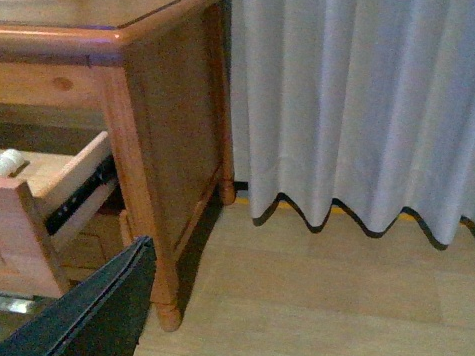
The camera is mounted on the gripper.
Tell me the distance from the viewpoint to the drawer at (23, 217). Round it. about 34 cm
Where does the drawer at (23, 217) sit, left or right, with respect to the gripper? left
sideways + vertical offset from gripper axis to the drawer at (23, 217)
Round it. 23 cm to the left, 14 cm down
